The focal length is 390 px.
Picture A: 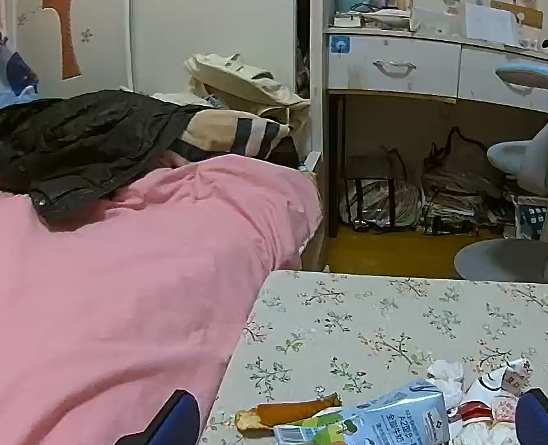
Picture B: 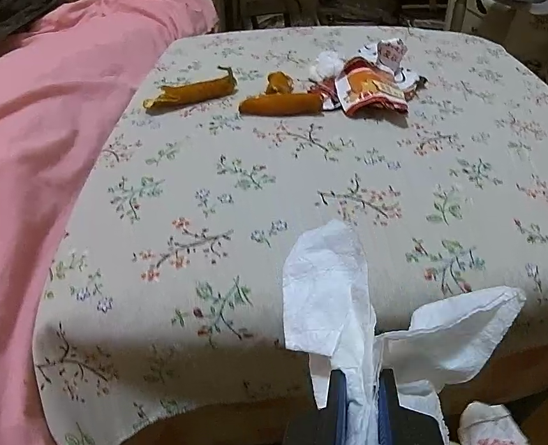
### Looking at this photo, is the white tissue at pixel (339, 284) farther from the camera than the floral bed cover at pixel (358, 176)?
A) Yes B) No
B

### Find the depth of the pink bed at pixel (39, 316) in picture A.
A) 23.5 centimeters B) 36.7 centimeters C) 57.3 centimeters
B

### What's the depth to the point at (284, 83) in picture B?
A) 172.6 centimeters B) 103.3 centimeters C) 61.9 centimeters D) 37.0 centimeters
D

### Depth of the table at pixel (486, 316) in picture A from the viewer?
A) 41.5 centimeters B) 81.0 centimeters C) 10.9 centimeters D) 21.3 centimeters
A

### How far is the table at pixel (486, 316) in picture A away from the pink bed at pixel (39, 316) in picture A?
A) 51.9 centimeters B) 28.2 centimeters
A

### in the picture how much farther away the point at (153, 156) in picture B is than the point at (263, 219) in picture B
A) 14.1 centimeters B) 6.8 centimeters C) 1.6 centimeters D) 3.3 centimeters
B

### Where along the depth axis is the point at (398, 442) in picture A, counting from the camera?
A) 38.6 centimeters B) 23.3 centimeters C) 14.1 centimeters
B

